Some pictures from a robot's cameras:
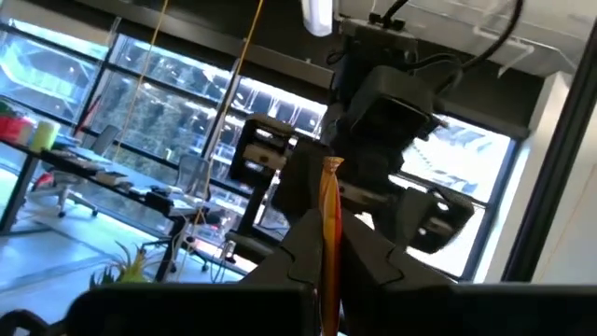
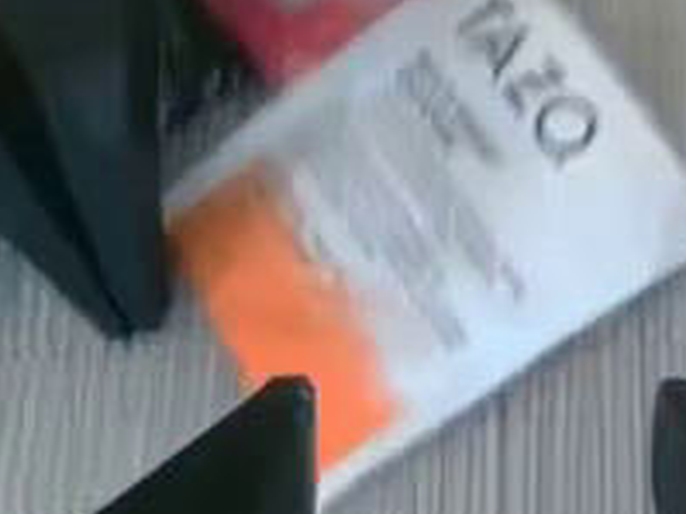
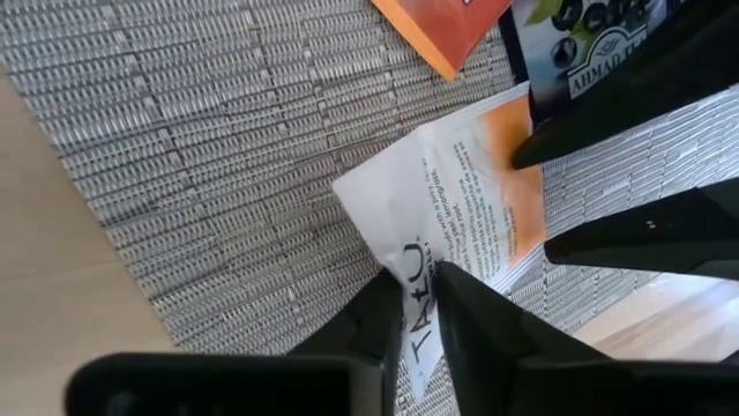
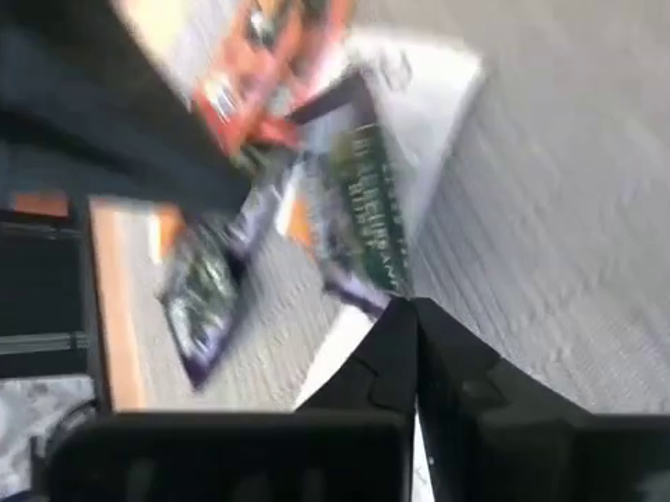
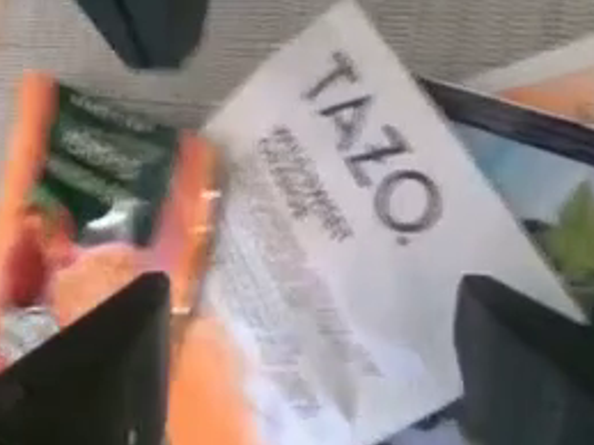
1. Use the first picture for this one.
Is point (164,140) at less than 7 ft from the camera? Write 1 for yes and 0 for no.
0
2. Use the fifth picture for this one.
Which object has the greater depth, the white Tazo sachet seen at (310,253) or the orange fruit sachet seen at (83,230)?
The orange fruit sachet
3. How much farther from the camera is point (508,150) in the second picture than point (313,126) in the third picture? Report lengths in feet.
0.3 ft
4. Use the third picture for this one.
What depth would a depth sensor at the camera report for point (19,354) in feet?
Approximately 0.3 ft
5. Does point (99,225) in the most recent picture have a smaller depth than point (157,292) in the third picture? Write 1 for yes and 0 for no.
0
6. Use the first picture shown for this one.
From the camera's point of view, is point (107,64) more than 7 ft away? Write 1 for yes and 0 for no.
1
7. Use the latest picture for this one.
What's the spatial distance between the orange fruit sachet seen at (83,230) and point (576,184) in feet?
Approximately 0.3 ft
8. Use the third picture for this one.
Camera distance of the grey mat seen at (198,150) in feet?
Approximately 0.3 ft
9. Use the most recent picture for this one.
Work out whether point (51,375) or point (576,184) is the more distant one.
Point (576,184)
